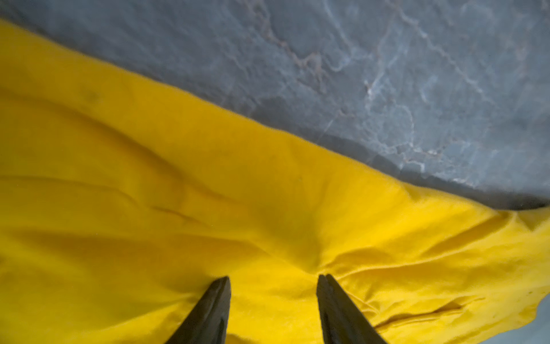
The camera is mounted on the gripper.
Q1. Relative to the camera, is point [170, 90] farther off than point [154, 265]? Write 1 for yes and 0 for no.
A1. 0

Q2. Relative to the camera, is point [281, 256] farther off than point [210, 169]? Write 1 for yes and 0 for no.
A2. 1

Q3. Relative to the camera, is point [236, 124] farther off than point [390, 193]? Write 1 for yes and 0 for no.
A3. 0

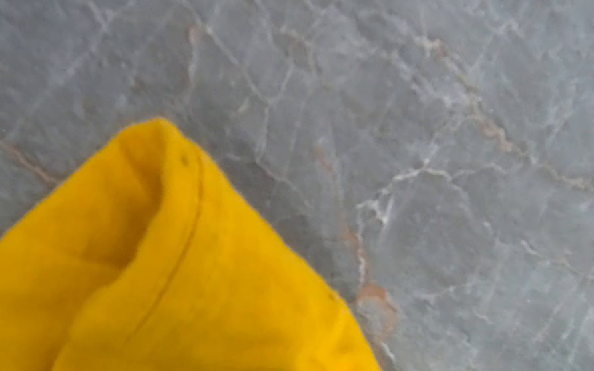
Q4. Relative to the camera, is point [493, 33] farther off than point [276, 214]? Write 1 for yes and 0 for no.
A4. 1

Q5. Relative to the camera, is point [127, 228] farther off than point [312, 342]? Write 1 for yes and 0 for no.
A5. 0

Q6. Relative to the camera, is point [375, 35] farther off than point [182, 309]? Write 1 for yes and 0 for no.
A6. 1

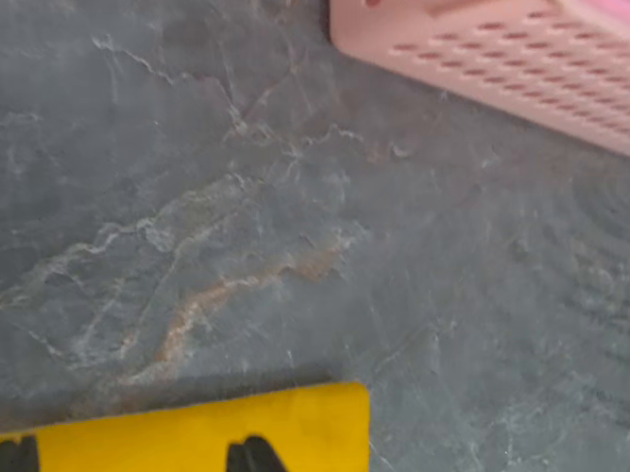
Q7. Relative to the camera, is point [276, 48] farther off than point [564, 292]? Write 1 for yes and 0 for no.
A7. 0

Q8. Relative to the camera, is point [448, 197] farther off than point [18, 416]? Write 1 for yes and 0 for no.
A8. 1

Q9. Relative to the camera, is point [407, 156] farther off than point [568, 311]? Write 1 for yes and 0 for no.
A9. 0

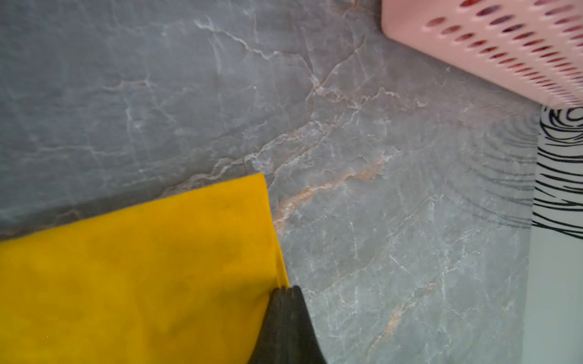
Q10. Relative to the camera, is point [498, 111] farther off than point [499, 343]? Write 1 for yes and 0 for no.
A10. 0

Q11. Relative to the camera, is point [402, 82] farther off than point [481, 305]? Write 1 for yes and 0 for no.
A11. 0

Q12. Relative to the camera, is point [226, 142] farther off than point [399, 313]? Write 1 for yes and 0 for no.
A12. 0

